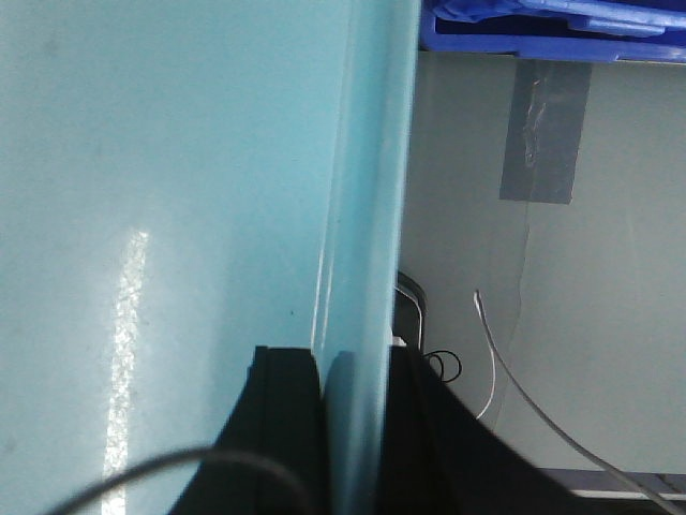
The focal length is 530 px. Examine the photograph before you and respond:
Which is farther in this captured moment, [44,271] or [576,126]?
[576,126]

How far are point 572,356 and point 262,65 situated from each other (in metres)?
1.02

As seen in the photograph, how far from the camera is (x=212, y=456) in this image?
0.261 ft

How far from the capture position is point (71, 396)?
6.89 inches

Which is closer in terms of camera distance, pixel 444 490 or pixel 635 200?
pixel 444 490

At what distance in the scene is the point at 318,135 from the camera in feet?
0.59

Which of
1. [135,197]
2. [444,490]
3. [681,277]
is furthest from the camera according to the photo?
[681,277]

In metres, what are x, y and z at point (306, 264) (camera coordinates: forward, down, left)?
(0.183, 0.008, 0.013)

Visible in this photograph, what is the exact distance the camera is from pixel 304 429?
0.09m

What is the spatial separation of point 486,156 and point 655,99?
41.4cm

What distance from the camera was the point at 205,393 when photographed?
0.18 m

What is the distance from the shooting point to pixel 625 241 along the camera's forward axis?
1.03 meters

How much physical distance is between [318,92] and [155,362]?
0.10 metres

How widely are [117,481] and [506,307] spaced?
0.91 m

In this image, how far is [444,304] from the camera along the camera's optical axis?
107.3 cm

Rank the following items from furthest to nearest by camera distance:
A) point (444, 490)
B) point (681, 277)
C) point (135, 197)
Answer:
point (681, 277) → point (135, 197) → point (444, 490)

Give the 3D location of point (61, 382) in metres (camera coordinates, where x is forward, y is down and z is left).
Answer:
(0.175, 0.047, 0.093)

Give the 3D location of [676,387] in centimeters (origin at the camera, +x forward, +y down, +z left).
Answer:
(103.1, 28.7, -65.0)

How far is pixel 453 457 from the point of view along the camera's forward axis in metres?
0.08

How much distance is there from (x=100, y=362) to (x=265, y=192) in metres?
0.08

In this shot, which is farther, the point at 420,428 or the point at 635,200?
the point at 635,200

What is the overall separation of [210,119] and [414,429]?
124mm

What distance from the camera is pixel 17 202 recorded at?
0.17m
